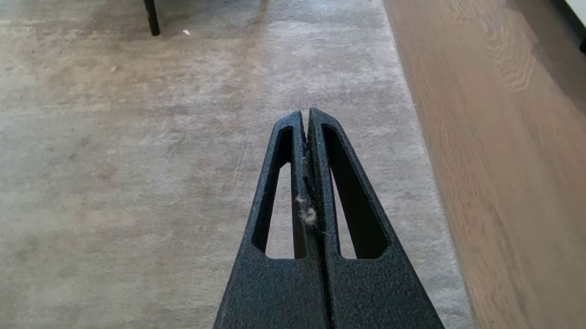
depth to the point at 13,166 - 1068 mm
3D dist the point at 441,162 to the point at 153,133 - 726 mm
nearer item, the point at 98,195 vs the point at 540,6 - the point at 98,195
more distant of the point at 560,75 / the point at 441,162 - the point at 560,75
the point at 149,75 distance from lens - 1253 mm
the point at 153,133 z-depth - 1123 mm
